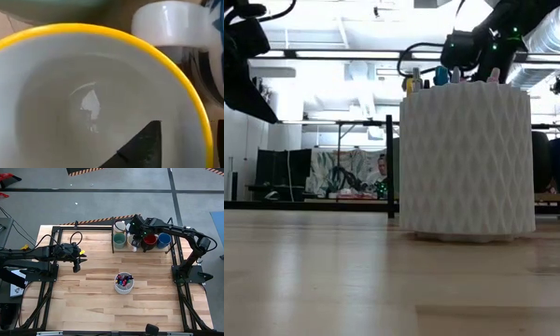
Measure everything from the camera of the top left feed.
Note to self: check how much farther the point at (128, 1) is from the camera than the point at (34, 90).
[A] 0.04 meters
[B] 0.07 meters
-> [B]
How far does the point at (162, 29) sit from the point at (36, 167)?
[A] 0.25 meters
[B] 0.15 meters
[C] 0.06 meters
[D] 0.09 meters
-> [D]
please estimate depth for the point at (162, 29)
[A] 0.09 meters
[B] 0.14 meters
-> [A]
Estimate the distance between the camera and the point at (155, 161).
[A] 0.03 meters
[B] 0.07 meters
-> [B]
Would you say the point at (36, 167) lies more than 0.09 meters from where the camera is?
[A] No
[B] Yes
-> [B]
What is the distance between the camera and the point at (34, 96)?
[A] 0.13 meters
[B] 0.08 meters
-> [A]
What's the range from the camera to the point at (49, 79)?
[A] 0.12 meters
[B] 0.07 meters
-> [A]
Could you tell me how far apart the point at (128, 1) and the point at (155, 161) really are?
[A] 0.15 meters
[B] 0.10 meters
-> [A]
